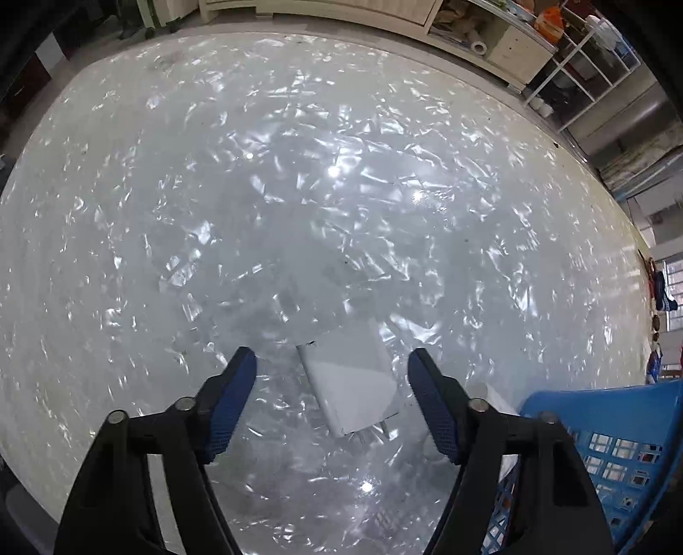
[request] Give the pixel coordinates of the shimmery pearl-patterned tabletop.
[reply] [299, 192]
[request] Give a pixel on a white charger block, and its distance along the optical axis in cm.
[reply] [354, 384], 10.8 cm
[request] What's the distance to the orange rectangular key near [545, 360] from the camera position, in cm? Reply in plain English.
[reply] The camera can't see the orange rectangular key from here.
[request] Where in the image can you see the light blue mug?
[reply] There isn't a light blue mug in this view.
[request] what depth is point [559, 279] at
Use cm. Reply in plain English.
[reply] Maybe 16.7 cm.
